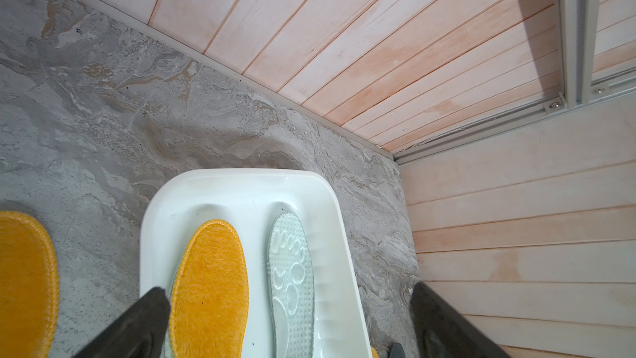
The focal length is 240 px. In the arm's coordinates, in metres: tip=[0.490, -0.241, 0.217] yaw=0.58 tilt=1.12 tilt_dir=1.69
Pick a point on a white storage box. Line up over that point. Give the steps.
White storage box: pixel (234, 180)
Spot straight below the gripper: (147, 293)
Error right in the picture ≈ 0.041 m
Error up in the picture ≈ 0.096 m
Picture right, in the arm's axes = (cos(yaw), sin(yaw)) = (cos(0.58), sin(0.58)) = (0.836, 0.548)
Picture up, in the arm's axes = (-sin(yaw), cos(yaw)) = (-0.548, 0.836)
Move = error right · picture right + error up · picture up = 0.041 · (0.836, 0.548) + 0.096 · (-0.548, 0.836) = (-0.018, 0.103) m
Goal = tip + move = (0.490, -0.241) + (-0.018, 0.103) = (0.472, -0.138) m
Length of the move = √((-0.018)² + 0.103²) = 0.105 m
Lined up already (within 0.02 m)? 0.105 ≥ 0.02, so no
